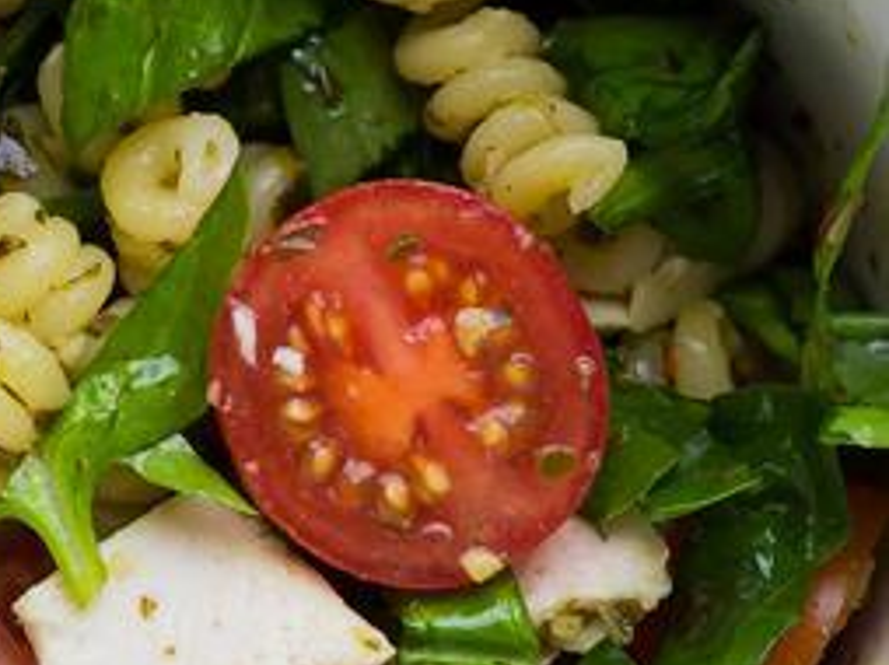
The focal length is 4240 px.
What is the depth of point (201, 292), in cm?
27.0
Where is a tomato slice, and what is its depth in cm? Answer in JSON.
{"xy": [411, 383], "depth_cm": 27.0}
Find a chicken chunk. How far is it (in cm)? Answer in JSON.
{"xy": [187, 659], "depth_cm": 26.9}
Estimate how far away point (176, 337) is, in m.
0.271
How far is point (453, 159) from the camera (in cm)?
28.1
